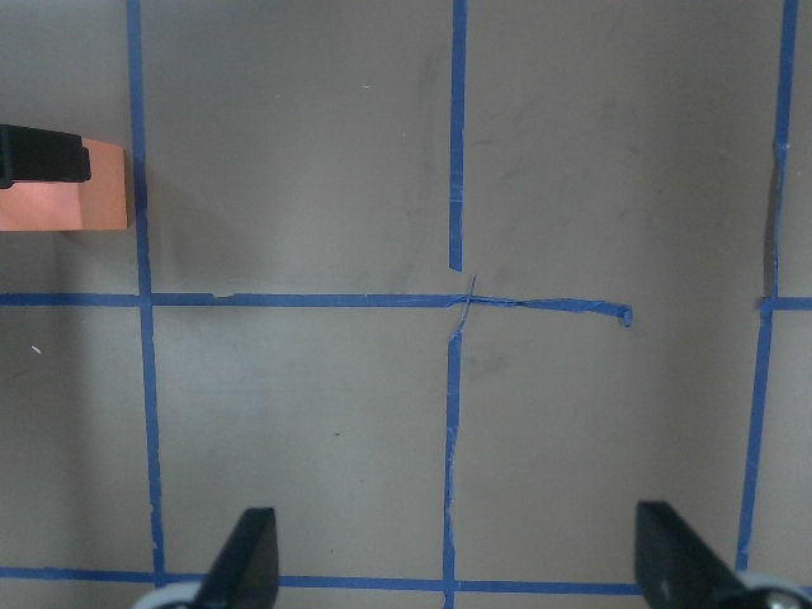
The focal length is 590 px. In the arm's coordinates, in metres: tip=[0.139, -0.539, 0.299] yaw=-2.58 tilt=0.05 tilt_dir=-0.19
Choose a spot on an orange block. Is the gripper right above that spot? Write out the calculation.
Orange block: pixel (94, 203)
Where the gripper would land: (440, 350)
Error right in the picture: about -0.244 m
Error up in the picture: about 0.117 m
Picture right, in the arm's axes = (cos(yaw), sin(yaw)) = (cos(-2.58), sin(-2.58)) = (-0.846, -0.533)
Picture up, in the arm's axes = (-sin(yaw), cos(yaw)) = (0.533, -0.846)
Move = error right * picture right + error up * picture up = -0.244 * (-0.846, -0.533) + 0.117 * (0.533, -0.846) = (0.269, 0.031) m
Target = tip + move = (0.139, -0.539) + (0.269, 0.031) = (0.408, -0.508) m
Distance to move = sqrt(0.269^2 + 0.031^2) = 0.271 m
Lined up (within 0.02 m)? 0.271 >= 0.02, so no
